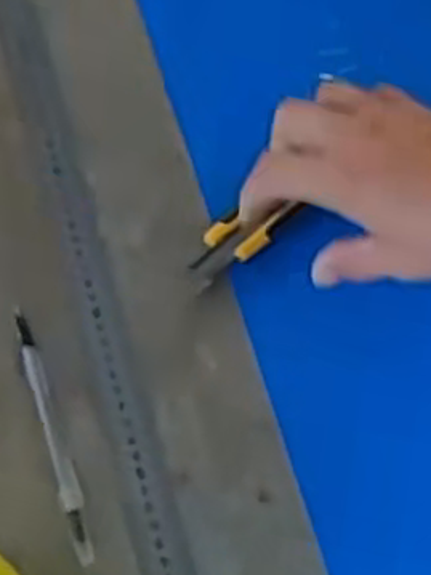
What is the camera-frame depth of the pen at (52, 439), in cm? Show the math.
Edges: (20, 312), (90, 565)
Actual span across the view: about 14.2 cm
Span in the image = sqrt((90 - 20)^2 + (565 - 312)^2) = 263 px
Focal length: about 1110 px
Depth = focal length * actual span / span in the image = 1110 * 14.2 / 263 = 59.9 cm
